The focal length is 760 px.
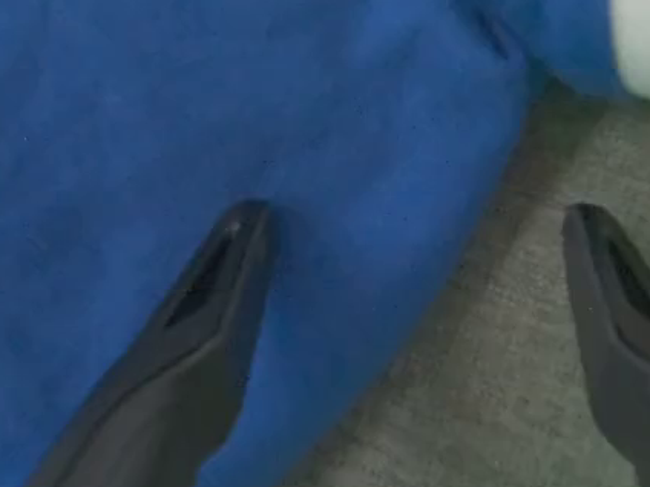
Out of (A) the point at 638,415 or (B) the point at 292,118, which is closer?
(A) the point at 638,415

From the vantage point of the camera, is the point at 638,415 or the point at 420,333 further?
the point at 420,333

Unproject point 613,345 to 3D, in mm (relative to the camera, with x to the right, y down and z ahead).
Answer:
(31, 11, 82)

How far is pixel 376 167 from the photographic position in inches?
4.11

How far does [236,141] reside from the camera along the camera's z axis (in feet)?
0.34

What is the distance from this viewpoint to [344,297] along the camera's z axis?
10.8 centimetres

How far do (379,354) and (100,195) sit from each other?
4.4 cm

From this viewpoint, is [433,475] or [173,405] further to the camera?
[433,475]

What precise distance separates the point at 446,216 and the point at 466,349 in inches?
0.84

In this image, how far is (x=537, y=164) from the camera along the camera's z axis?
0.373 feet

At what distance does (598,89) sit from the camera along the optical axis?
0.10 metres

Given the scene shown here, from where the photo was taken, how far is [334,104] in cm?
10.3

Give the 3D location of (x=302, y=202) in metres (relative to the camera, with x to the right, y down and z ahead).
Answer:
(-0.003, -0.006, 0.107)

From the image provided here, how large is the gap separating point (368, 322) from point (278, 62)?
0.125 feet

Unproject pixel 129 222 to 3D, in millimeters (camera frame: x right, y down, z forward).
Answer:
(-27, -3, 108)

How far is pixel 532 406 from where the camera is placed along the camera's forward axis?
0.11 m

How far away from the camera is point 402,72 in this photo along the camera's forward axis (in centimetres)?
10.1

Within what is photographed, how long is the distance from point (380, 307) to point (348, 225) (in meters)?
0.01

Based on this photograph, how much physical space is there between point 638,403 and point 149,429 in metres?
0.05

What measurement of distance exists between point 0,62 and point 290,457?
0.221 feet

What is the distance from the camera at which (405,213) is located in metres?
0.10
